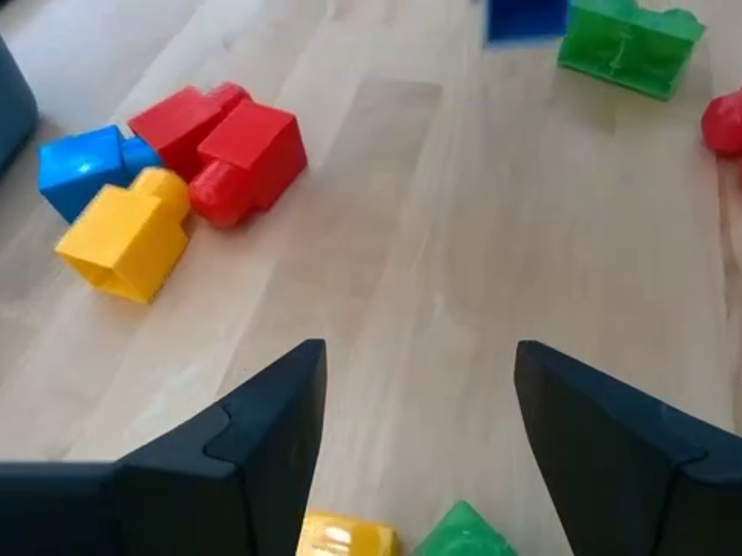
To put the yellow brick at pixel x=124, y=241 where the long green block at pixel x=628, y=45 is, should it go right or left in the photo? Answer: Right.
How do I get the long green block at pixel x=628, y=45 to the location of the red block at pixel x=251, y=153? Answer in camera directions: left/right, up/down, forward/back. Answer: 18.6 centimeters to the left, 6.5 centimeters down, 3.2 centimeters back.
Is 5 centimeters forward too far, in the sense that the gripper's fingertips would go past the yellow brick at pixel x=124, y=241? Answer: No.
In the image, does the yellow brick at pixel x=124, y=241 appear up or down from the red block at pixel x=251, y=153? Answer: Down.
